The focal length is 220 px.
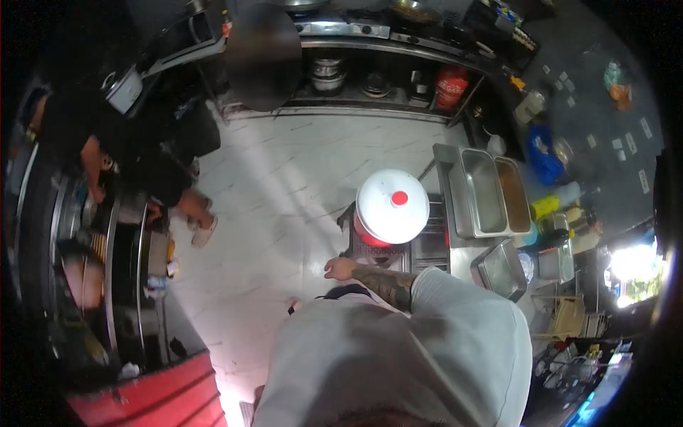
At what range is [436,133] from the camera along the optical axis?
1.86 meters

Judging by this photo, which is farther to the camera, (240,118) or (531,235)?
(240,118)

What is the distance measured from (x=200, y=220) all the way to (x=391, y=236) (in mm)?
1395

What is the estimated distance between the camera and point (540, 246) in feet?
2.12

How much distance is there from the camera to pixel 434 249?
1485mm

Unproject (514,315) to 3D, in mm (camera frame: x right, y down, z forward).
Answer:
(187, 119, 154)

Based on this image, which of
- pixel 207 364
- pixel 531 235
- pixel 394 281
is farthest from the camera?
pixel 207 364

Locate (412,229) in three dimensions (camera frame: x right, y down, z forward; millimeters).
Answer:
(250, 85, 726)

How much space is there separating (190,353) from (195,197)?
126.7 centimetres

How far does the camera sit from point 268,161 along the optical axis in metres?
1.63

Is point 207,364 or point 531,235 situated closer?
point 531,235

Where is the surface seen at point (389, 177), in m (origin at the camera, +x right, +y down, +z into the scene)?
(0.180, -0.101, 0.780)

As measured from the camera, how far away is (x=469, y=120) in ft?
5.35

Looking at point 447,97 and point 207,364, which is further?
point 447,97

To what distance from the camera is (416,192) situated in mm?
736

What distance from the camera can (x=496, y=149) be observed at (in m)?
1.37

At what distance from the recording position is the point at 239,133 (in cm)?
164.0

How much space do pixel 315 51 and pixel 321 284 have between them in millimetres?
1741

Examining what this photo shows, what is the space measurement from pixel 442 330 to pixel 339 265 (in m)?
0.46

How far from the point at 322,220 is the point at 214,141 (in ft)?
3.83

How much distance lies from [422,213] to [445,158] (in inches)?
11.41

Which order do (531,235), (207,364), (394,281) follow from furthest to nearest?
(207,364), (531,235), (394,281)

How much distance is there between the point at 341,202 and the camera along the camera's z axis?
5.148 ft
